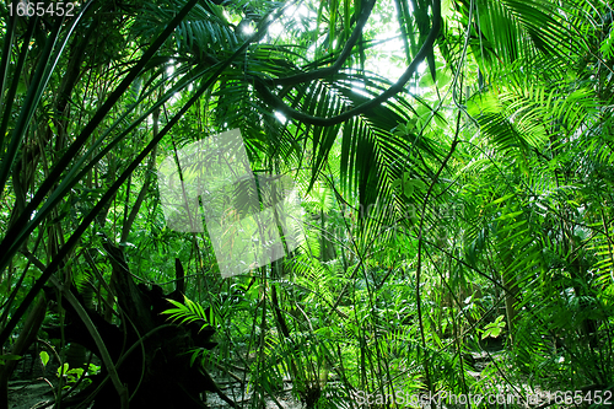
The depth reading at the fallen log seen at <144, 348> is 249 centimetres.
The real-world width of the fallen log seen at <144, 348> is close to 107 centimetres.
